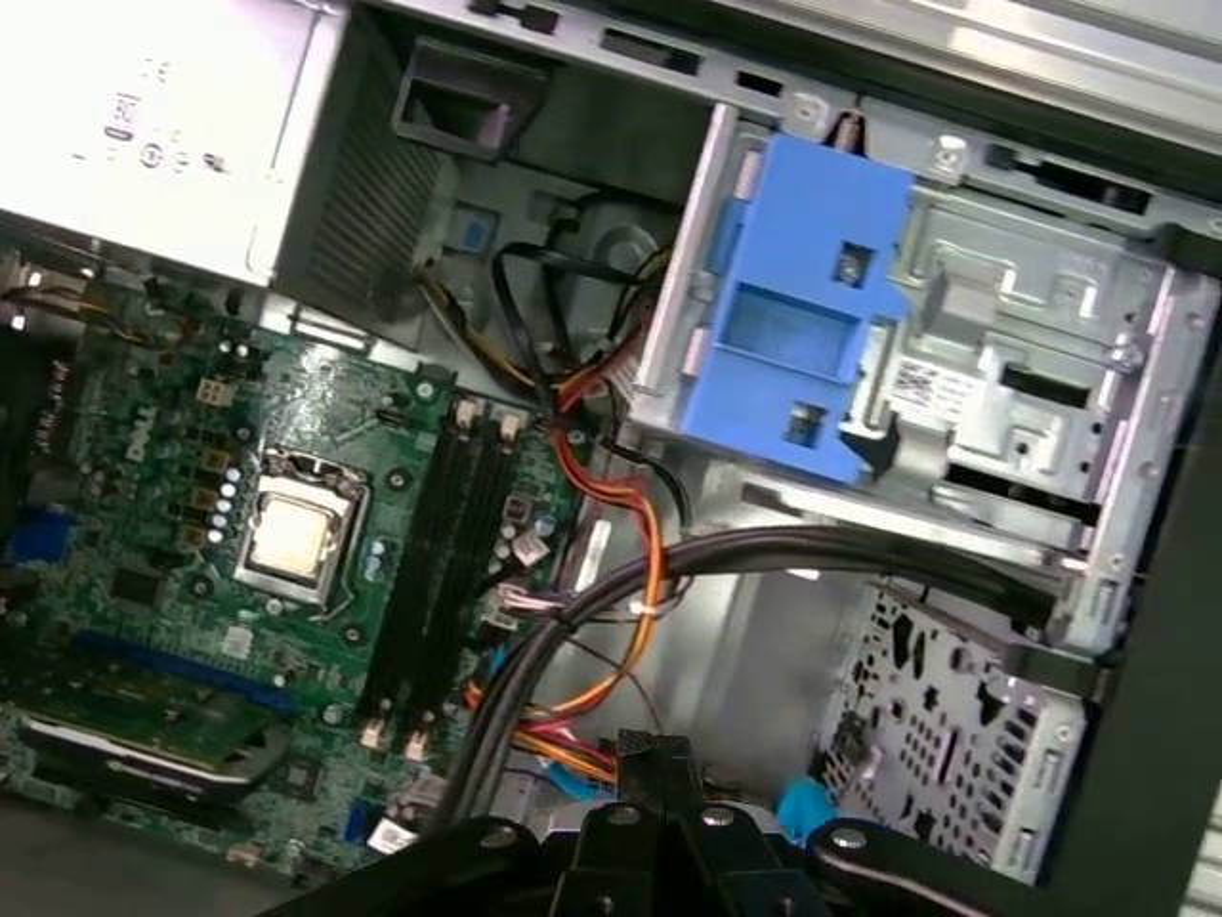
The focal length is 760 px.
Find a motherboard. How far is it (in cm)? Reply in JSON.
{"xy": [252, 629], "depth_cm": 35.2}
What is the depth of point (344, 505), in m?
0.345
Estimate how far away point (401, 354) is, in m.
0.357
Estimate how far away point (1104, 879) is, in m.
0.196
